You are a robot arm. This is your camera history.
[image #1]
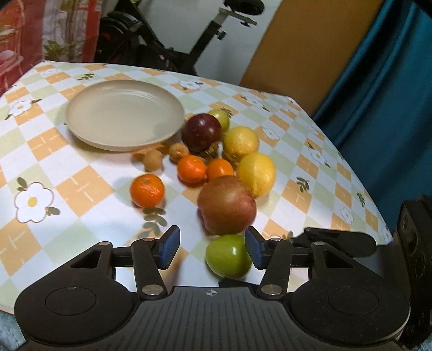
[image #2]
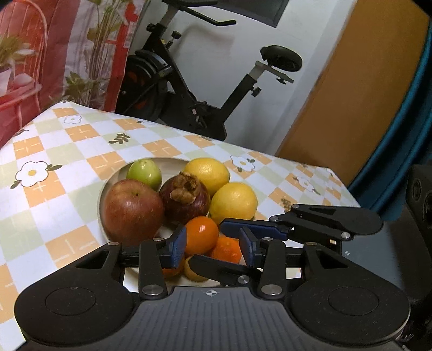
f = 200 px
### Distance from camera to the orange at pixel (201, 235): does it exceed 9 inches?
No.

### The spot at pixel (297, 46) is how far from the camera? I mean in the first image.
About 20.7 inches from the camera.

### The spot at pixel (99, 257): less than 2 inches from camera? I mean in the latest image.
No.

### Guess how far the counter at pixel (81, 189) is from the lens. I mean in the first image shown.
Its depth is about 7.6 inches.

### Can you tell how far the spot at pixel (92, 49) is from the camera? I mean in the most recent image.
Approximately 23.7 inches.

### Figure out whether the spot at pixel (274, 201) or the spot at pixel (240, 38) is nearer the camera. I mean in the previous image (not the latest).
That's the spot at pixel (274, 201).

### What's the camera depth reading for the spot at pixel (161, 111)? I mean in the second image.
I'd say 42.9 inches.

